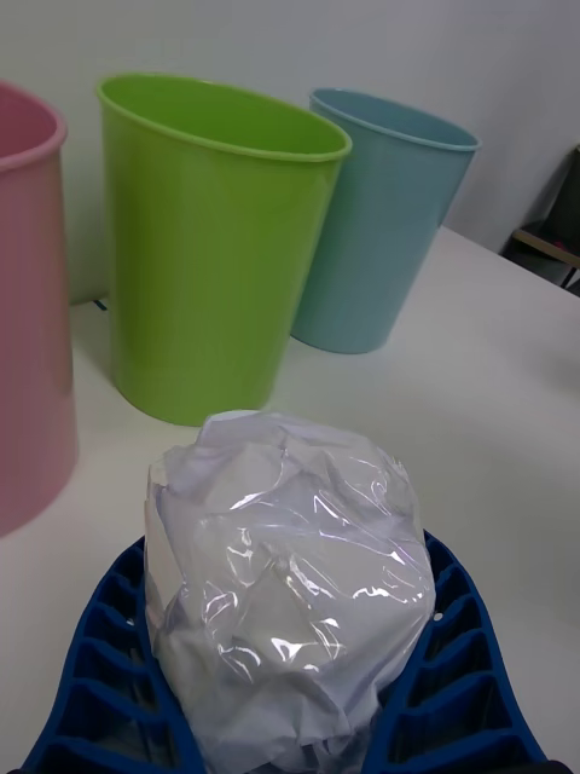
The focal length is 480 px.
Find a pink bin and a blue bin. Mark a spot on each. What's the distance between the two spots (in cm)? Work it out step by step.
Pink bin: pixel (36, 406), depth ≈ 26.0 cm
Blue bin: pixel (398, 182), depth ≈ 39.7 cm
Gap in the image plane ≈ 29.5 cm
Depth gap = 39.7 − 26.0 = 13.7 cm
Straight-line distance = √(gap in the image plane² + depth gap²) = √(29.5² + 13.7²) = 32.5 cm
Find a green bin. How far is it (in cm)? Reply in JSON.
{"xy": [214, 224], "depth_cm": 27.8}
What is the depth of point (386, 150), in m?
0.380
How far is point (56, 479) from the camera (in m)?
0.310
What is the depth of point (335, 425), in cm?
43.2
